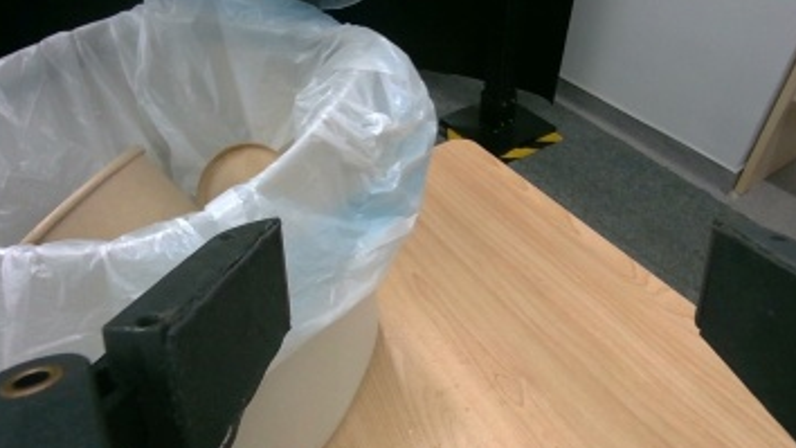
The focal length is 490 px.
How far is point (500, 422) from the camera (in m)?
0.357
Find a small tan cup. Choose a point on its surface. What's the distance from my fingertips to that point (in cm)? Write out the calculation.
Where the fingertips would meet: at (488, 246), depth ≈ 11.2 cm
Small tan cup: at (243, 158), depth ≈ 27.5 cm
Ahead = object depth − fingertip depth = 27.5 − 11.2 = 16.3 cm
Right of the fingertips ≈ -12.5 cm
Down from the fingertips ≈ -3.7 cm
Total distance = √(ahead² + right² + down²) = √(16.3² + (-12.5)² + (-3.7)²) = 20.9 cm
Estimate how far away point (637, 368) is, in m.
0.389
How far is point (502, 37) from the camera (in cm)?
150.5
